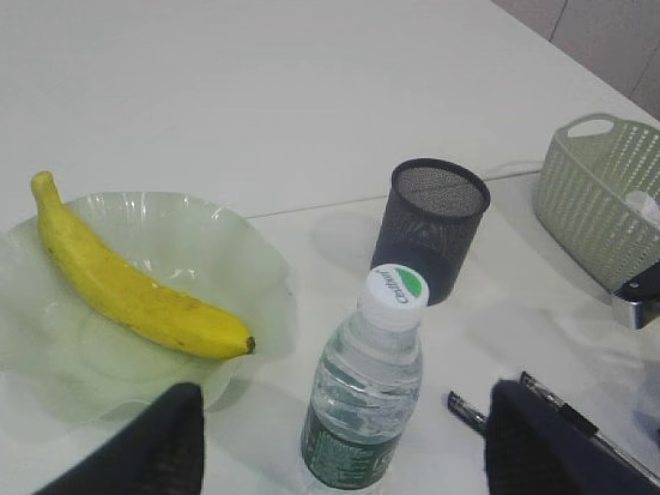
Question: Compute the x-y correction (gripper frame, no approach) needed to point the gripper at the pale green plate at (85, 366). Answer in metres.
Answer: 0.183 metres to the left; 0.144 metres down.

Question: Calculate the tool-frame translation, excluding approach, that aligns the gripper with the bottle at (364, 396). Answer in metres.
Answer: 0.012 metres to the right; 0.097 metres down.

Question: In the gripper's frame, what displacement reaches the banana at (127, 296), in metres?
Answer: 0.158 metres to the left; 0.103 metres down; 0.297 metres forward.

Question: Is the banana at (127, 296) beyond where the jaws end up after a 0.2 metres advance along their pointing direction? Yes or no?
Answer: Yes.

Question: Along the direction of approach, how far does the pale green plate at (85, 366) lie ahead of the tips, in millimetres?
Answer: 268 millimetres.

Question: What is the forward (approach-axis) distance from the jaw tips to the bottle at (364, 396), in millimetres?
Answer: 159 millimetres.

